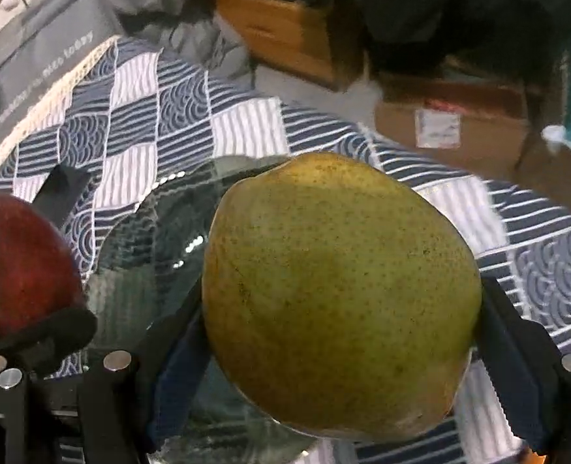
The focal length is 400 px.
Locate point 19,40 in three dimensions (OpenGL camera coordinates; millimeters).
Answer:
(-387, 245, -428)

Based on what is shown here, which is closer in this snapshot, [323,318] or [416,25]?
[323,318]

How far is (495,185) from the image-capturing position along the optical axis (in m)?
0.284

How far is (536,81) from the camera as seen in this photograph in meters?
0.573

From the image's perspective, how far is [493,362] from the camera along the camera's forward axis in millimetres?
83

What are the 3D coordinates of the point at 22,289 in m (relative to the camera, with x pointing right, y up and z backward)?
(-0.097, -0.024, -0.124)

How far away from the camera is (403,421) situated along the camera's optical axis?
0.280ft

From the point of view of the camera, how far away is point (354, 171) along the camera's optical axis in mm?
86

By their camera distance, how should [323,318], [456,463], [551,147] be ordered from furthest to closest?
[551,147] → [456,463] → [323,318]

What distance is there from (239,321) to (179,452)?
0.799 ft

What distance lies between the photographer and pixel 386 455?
22.2 centimetres

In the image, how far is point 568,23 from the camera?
38.0cm

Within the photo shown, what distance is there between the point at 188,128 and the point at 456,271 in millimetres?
371

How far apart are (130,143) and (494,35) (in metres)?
0.525

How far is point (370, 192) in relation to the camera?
0.083 m

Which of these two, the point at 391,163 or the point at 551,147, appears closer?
the point at 391,163

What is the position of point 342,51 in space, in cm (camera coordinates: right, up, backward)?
(11.3, 37.7, -78.1)

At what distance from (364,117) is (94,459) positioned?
848mm

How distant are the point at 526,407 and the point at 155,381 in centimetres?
7.4

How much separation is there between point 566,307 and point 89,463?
30.3cm

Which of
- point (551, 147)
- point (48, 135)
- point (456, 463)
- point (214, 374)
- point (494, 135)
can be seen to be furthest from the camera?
point (494, 135)

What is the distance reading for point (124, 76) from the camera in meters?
0.473

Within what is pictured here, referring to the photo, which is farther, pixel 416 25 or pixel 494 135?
pixel 494 135
